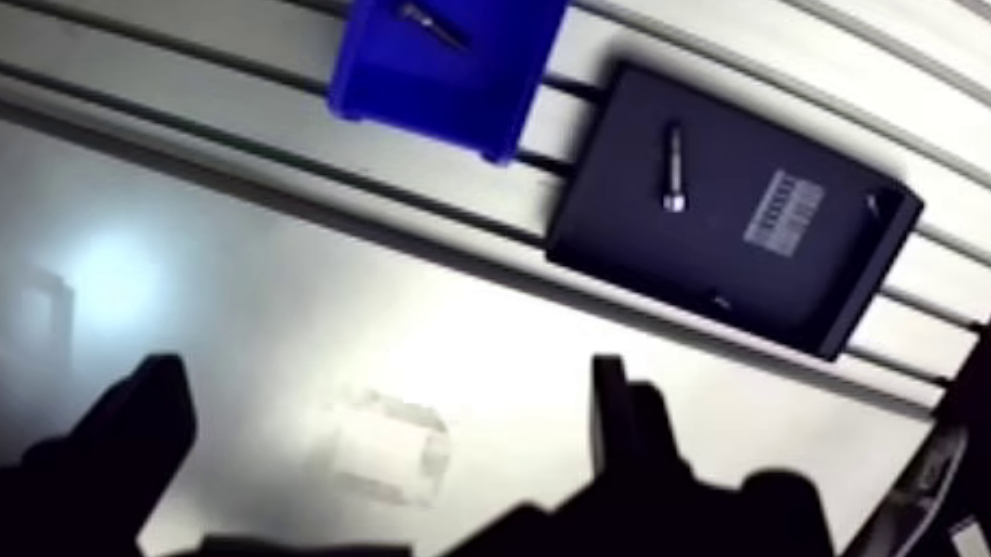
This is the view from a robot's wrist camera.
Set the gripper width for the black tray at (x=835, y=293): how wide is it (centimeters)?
The black tray at (x=835, y=293): about 13.1cm.
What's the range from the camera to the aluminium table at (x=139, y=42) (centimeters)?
I'd estimate 46.7cm.
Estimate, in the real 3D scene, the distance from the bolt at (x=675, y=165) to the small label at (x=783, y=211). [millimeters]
approx 81mm
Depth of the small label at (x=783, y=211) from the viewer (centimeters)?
50.6cm from the camera.
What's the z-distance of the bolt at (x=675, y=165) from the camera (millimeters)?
Around 484mm.
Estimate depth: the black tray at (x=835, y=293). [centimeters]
The depth is 52.6cm.
